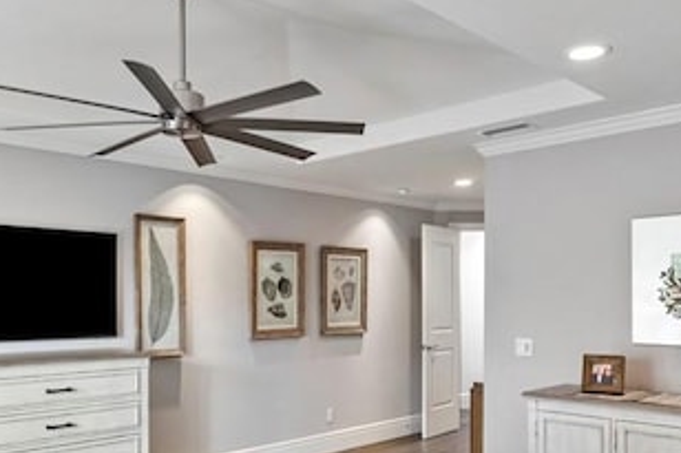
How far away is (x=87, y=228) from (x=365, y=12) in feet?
8.08

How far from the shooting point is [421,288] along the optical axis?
6.84m

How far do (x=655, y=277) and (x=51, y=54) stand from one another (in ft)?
11.7

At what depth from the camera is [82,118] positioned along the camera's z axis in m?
4.01

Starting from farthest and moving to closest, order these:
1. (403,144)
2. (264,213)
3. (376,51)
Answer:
(264,213) → (403,144) → (376,51)

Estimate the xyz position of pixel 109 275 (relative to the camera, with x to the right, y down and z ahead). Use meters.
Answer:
(-1.63, 0.35, 4.60)

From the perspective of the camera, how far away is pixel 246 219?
5.52m

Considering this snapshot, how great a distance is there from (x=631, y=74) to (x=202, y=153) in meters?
2.04

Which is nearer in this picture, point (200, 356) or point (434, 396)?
point (200, 356)

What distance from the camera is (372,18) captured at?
342 cm

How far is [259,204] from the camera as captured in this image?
18.4 ft

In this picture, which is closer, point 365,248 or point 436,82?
point 436,82

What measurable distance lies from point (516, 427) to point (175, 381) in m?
2.47

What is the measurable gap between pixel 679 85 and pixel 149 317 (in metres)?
3.62

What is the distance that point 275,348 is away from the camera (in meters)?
5.65

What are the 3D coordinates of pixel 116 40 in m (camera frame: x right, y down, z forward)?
(-1.19, -0.97, 3.55)

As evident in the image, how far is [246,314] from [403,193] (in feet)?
7.00

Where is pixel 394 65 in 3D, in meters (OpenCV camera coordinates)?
(0.30, -0.91, 3.89)

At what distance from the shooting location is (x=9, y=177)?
4192mm

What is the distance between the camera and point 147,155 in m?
4.82

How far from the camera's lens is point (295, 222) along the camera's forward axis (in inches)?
232

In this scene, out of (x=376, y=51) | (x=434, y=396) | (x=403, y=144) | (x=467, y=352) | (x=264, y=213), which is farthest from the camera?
(x=467, y=352)
